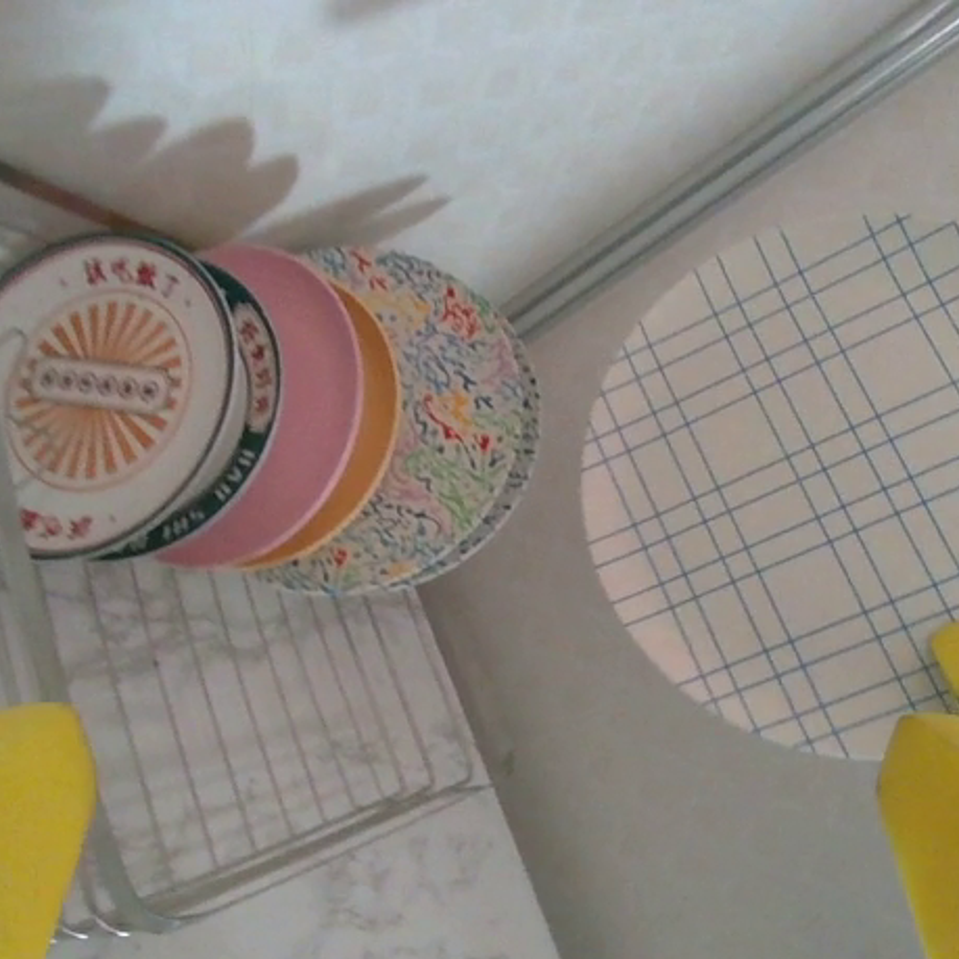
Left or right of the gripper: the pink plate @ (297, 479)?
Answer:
left
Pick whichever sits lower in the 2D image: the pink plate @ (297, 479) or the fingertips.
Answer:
the fingertips
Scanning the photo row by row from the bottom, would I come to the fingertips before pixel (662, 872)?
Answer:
no
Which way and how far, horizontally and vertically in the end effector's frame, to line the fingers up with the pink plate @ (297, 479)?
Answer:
left: 4.1 inches, down: 5.5 inches
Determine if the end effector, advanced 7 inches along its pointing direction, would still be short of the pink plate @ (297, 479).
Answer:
yes
